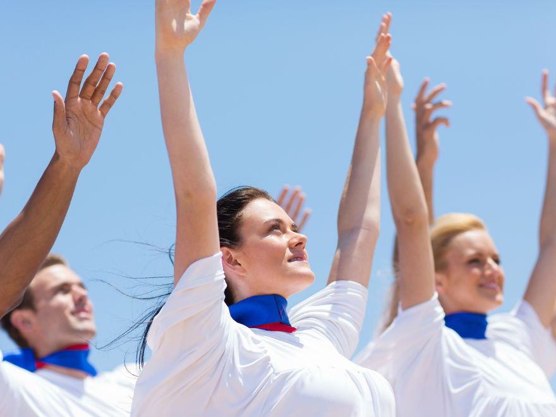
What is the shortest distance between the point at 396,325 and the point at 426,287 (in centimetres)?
30

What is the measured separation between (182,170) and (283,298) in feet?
3.46

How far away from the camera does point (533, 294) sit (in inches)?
365

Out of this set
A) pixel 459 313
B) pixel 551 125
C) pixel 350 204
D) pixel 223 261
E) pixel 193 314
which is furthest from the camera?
pixel 551 125

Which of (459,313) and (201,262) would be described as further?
(459,313)

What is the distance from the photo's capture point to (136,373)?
9.13 m

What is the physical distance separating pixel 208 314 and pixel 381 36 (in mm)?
3211

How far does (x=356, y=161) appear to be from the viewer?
688cm

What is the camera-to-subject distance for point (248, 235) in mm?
5605

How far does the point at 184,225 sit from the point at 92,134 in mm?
827

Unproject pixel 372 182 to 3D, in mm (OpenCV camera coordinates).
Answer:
(425, -118, 6719)

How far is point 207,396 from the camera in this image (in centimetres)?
462

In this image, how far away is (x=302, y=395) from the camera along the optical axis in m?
4.64

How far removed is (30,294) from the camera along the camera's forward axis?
30.7 ft

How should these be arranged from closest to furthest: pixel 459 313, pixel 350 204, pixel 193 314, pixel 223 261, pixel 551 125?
pixel 193 314
pixel 223 261
pixel 350 204
pixel 459 313
pixel 551 125

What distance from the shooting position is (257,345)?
16.1 ft

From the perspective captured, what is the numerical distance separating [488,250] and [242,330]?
407 cm

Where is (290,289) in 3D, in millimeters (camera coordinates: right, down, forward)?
(46, 301, 5531)

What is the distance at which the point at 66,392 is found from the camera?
320 inches

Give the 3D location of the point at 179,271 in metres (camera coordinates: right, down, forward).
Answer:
(-0.31, 0.20, 4.71)

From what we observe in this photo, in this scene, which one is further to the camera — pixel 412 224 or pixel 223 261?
pixel 412 224

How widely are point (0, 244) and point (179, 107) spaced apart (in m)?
0.76

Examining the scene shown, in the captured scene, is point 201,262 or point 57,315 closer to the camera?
point 201,262
